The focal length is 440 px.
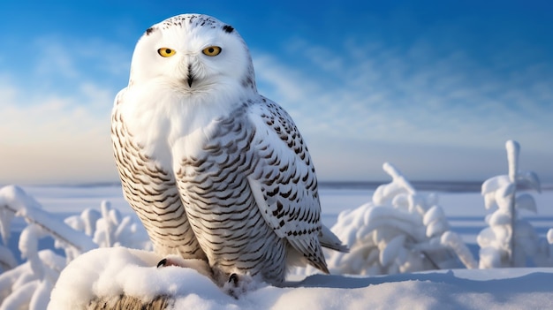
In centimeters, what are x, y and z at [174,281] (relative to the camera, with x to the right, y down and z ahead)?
(-29, 35, 124)

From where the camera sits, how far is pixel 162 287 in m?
1.23

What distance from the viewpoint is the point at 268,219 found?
4.37 ft

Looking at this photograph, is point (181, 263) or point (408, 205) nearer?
point (181, 263)

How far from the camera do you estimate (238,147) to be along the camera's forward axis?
3.90 ft

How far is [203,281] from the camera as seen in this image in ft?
4.15

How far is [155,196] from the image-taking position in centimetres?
127

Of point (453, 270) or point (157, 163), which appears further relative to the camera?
point (453, 270)

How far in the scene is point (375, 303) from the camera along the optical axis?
1142 millimetres

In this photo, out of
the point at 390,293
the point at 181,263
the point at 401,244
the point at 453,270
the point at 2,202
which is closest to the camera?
the point at 390,293

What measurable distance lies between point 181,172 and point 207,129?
0.14m

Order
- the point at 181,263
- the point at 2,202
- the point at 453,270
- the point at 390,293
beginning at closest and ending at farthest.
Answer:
1. the point at 390,293
2. the point at 181,263
3. the point at 453,270
4. the point at 2,202

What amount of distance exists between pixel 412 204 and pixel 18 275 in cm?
259

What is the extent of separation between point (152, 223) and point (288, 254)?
0.52 m

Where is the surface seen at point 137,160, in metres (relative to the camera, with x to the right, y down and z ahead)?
(-0.39, 0.01, 1.23)

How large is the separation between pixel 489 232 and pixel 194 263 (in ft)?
7.65

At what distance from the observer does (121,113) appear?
1.26 meters

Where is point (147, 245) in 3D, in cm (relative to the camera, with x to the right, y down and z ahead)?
(-95, 66, 326)

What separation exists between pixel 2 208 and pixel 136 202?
1.43m

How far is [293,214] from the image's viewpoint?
139 cm

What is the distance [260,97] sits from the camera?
137 centimetres

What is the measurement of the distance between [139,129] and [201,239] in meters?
0.38

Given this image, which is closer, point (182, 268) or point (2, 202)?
point (182, 268)
